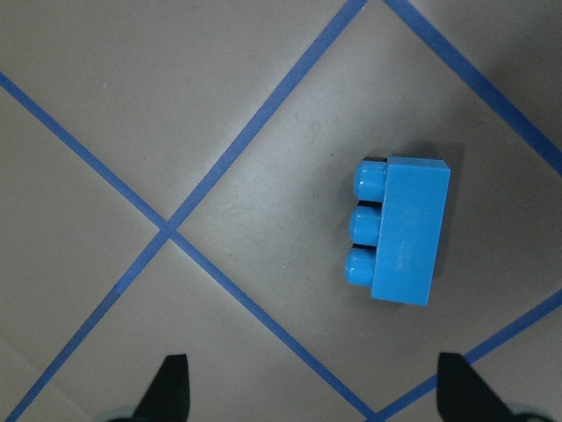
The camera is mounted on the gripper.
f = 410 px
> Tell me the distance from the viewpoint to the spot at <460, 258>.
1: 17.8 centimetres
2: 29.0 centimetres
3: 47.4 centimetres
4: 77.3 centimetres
2: 29.0 centimetres
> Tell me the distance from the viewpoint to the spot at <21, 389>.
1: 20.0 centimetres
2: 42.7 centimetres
2: 42.7 centimetres
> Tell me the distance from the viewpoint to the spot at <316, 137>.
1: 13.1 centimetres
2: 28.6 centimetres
2: 28.6 centimetres
